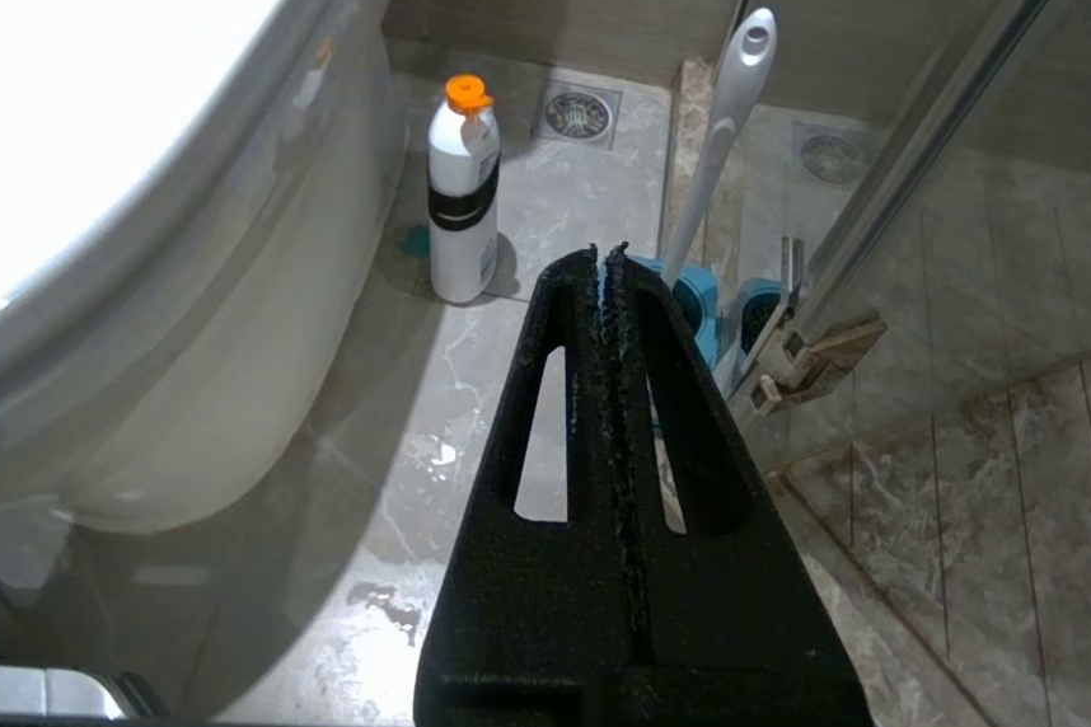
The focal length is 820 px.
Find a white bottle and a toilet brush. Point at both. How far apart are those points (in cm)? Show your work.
White bottle: at (463, 200), depth ≈ 65.2 cm
Toilet brush: at (726, 116), depth ≈ 44.7 cm
Offset across the image ≈ 15.9 cm
Depth offset = 65.2 − 44.7 = 20.5 cm
Total distance = √(offset across the image² + depth offset²) = √(15.9² + 20.5²) = 25.9 cm
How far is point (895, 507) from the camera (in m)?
0.69
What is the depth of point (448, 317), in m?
0.79
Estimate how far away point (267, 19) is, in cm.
38.9
